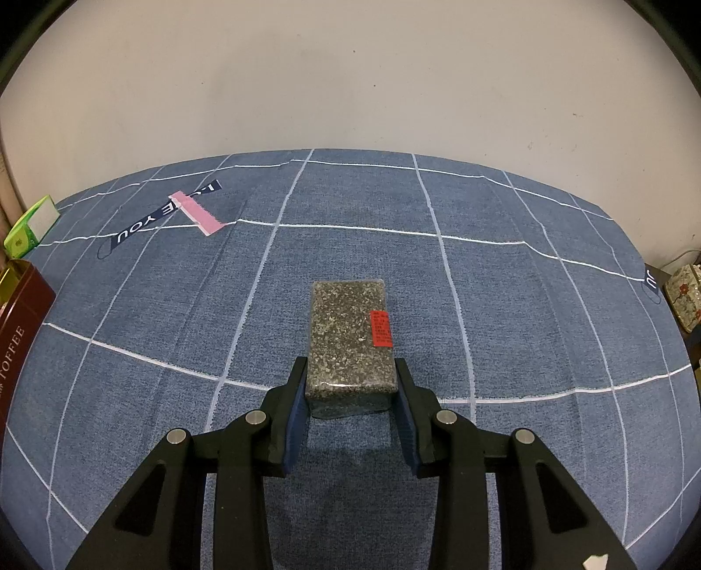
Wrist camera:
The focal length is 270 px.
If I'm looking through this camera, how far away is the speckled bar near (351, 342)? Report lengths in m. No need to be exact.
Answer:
0.11 meters
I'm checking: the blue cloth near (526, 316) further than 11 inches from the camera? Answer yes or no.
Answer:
no
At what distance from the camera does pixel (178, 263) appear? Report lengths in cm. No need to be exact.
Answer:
18 centimeters
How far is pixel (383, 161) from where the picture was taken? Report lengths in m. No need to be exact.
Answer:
0.28 meters
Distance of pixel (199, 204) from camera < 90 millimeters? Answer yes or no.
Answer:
no
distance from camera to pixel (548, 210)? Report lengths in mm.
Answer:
243 millimeters
